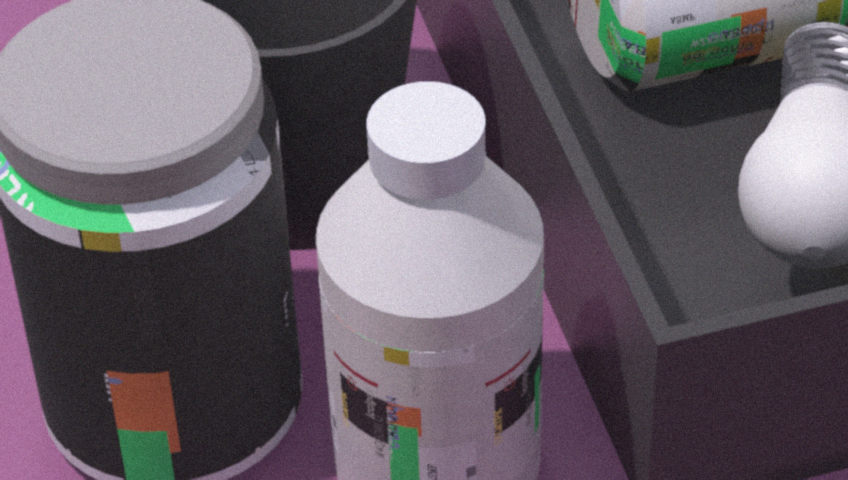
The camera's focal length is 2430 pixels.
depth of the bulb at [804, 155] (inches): 27.4
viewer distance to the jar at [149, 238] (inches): 24.6
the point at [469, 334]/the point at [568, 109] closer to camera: point at [469, 334]
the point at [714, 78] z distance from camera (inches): 32.2
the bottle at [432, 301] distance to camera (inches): 24.6
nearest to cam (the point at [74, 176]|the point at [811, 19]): point at [74, 176]
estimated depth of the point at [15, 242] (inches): 25.5
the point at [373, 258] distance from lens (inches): 24.6
